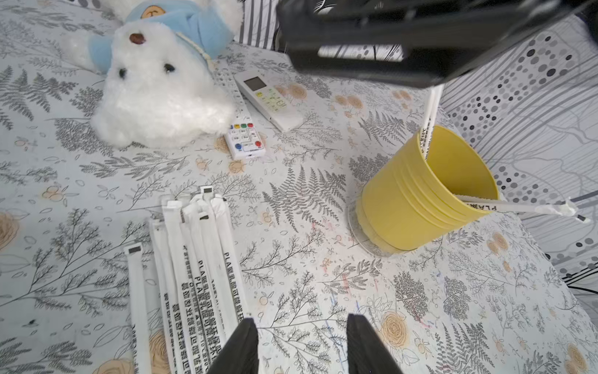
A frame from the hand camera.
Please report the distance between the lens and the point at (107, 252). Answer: That's 0.240 m.
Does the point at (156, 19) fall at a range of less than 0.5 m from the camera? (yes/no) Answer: Yes
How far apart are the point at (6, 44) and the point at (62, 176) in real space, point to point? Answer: My estimate is 0.195 m.
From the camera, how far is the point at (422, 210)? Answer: Its depth is about 0.272 m.
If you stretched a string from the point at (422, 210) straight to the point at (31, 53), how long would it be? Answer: My estimate is 0.504 m.
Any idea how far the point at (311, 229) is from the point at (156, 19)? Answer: 0.300 m
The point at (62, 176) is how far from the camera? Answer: The point at (62, 176) sits about 0.256 m away.
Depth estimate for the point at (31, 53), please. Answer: Around 0.310 m.
